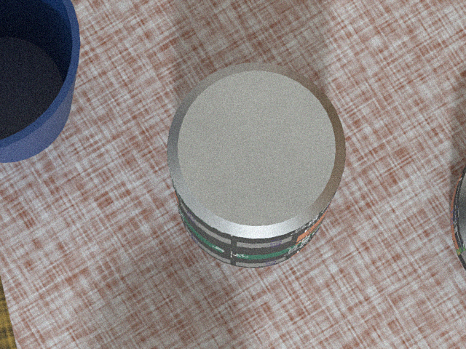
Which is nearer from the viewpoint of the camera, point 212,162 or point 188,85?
point 212,162

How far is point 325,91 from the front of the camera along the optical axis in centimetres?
75.8

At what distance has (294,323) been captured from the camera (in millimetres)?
743

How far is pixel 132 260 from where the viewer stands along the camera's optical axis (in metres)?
0.747

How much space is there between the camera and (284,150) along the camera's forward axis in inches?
24.82

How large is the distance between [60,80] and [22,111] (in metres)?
0.021

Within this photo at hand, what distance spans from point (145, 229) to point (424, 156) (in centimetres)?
12.6

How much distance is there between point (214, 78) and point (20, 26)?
138 millimetres

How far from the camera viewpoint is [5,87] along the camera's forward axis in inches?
29.66

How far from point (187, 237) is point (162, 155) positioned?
0.125 ft

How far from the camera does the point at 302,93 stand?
2.078 feet

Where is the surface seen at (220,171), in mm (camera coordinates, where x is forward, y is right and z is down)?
(629, -4, -1)

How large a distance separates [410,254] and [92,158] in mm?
145

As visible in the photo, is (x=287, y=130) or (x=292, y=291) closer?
(x=287, y=130)

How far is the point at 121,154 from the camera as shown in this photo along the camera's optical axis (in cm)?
75.4

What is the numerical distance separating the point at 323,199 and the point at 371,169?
12.7 centimetres

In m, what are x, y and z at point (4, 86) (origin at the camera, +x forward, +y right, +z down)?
(0.754, -0.100, -0.039)

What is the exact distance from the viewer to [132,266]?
2.448ft

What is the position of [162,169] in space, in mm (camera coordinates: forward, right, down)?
(753, -31, -2)

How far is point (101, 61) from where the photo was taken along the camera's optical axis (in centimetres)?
76.0

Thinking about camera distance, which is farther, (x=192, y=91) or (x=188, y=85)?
(x=188, y=85)
